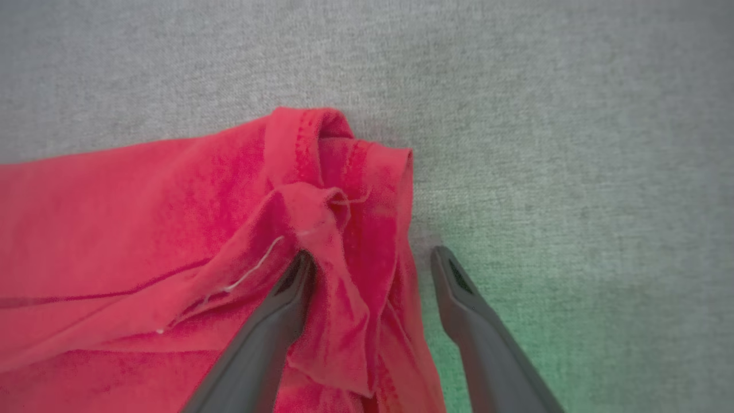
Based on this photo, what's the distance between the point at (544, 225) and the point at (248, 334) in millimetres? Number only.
95
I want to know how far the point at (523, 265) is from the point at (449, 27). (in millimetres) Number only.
90
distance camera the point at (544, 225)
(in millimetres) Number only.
95
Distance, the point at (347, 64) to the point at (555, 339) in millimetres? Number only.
121
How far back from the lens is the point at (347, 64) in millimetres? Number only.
108
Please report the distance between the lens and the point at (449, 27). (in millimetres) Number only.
105
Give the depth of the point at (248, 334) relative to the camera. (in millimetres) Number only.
66
